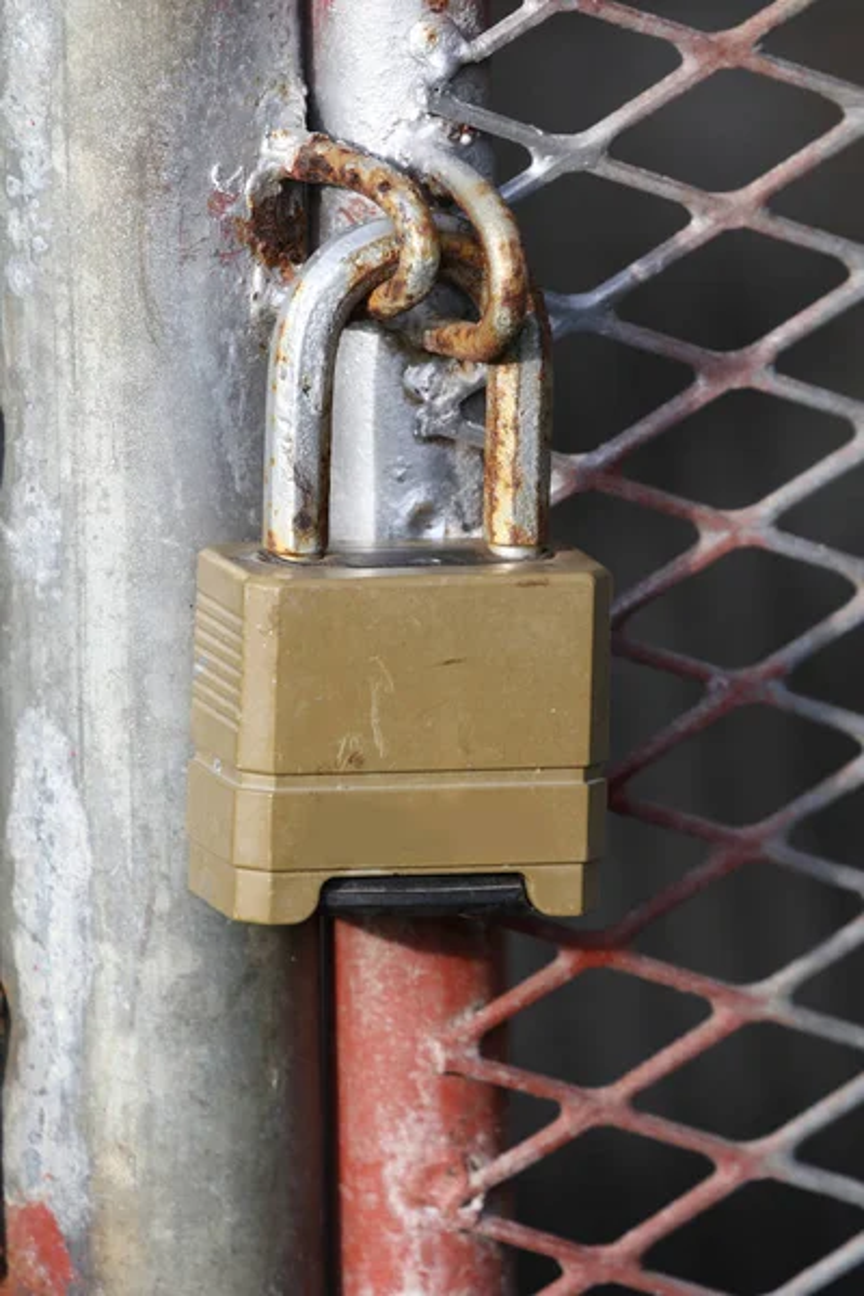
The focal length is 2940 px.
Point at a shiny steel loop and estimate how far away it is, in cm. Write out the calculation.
Pixel: (316, 400)
Edge pixels: (273, 344), (545, 469)
Span in pixels = sqrt((545 - 273)**2 + (469 - 344)**2) = 299 px
Actual span ~ 4.1 cm
Depth = focal length * actual span / span in pixels = 2940 * 4.1 / 299 = 40.3 cm
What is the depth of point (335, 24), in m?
0.419
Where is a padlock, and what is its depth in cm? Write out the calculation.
Pixel: (396, 664)
Edge pixels: (383, 223), (383, 903)
Span in pixels = 903 - 223 = 680 px
Actual span ~ 9.2 cm
Depth = focal length * actual span / span in pixels = 2940 * 9.2 / 680 = 39.8 cm
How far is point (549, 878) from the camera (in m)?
0.405
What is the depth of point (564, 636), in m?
0.398
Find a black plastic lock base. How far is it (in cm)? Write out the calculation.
Pixel: (426, 895)
Edge pixels: (322, 897), (523, 895)
Span in pixels = sqrt((523 - 322)**2 + (897 - 895)**2) = 201 px
Actual span ~ 2.8 cm
Depth = focal length * actual span / span in pixels = 2940 * 2.8 / 201 = 41.0 cm
